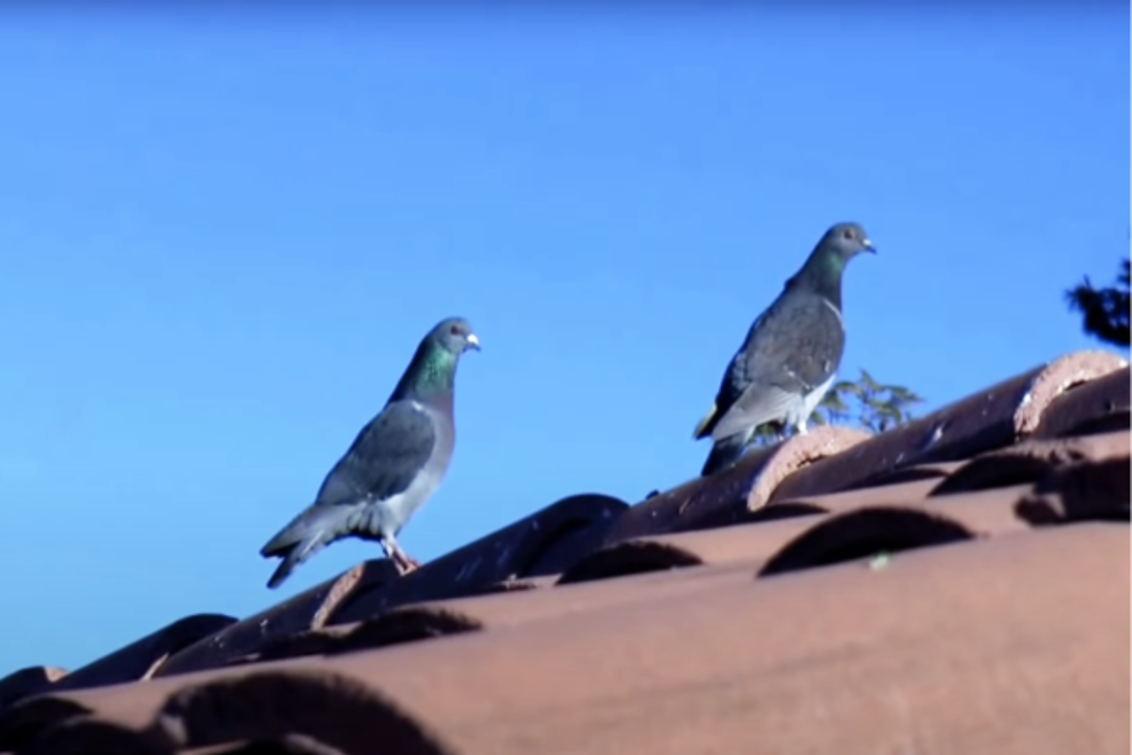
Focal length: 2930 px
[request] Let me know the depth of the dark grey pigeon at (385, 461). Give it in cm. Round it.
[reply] 272
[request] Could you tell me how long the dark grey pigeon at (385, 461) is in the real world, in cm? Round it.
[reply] 30
